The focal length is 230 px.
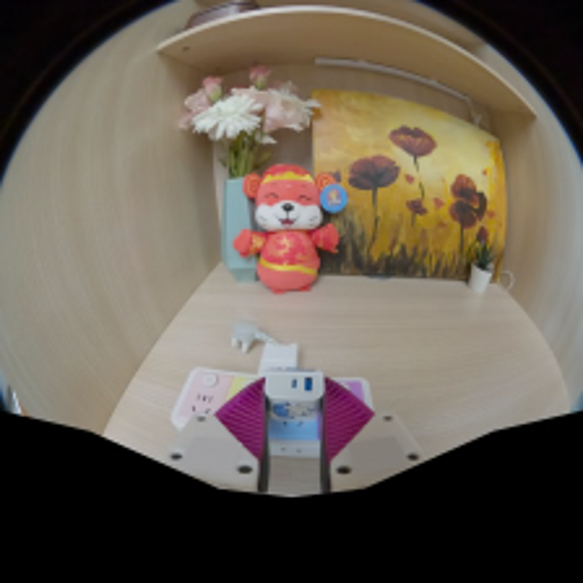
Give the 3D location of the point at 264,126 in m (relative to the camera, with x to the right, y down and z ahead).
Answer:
(-0.049, -0.288, 0.320)

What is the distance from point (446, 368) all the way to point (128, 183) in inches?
19.54

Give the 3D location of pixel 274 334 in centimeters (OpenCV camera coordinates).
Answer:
(-2.5, 6.3, 32.6)

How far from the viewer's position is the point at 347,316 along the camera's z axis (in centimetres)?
35.4

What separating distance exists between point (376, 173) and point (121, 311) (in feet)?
1.588

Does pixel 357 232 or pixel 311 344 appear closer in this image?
pixel 311 344

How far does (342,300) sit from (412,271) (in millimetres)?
184

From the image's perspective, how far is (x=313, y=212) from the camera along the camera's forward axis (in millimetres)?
359

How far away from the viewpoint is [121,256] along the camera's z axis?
9.17 inches

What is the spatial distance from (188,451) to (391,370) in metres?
0.252

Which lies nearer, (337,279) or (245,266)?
(245,266)

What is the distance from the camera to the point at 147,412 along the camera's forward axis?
201 millimetres

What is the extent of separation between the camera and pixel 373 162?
1.211 feet

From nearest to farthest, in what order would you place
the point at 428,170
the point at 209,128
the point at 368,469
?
the point at 368,469, the point at 209,128, the point at 428,170

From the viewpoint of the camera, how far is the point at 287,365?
0.759 ft

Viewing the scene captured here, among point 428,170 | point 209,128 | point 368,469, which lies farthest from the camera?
point 428,170

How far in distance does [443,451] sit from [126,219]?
0.467 m

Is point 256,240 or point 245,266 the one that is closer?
point 256,240

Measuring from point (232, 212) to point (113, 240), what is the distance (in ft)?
0.737

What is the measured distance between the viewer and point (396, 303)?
375 mm

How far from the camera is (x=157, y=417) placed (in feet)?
0.650

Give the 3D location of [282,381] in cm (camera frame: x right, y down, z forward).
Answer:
(-0.6, 5.5, 13.0)

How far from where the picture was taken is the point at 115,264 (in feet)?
0.733
